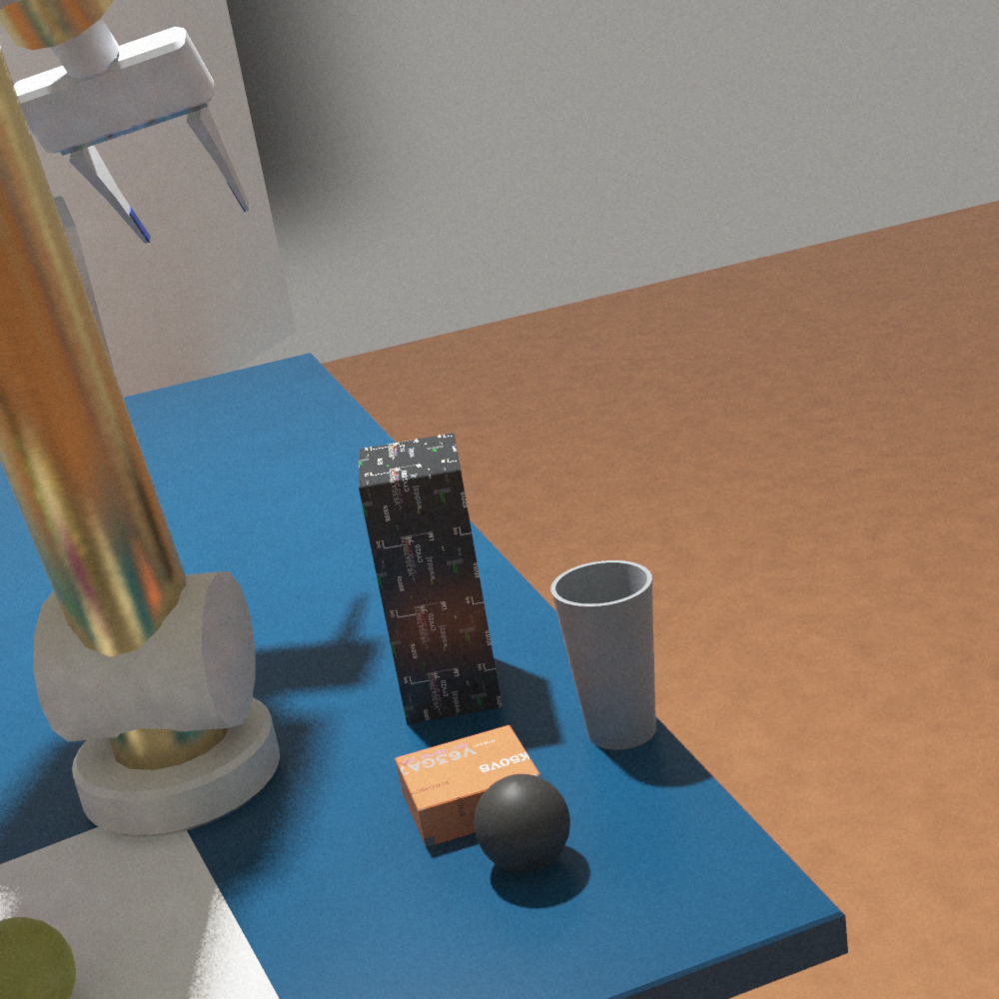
distance camera to the box @ (429, 577) ... 991 mm
the ball @ (521, 822) camera range ... 822 mm
the cup @ (610, 648) depth value ... 922 mm
the box @ (429, 577) → the ball @ (521, 822) length ... 222 mm
sensor-to-point at (430, 756) distance ... 933 mm
depth to the point at (928, 575) ... 3131 mm
closer one (the point at (399, 767), the point at (130, 287)) ... the point at (399, 767)
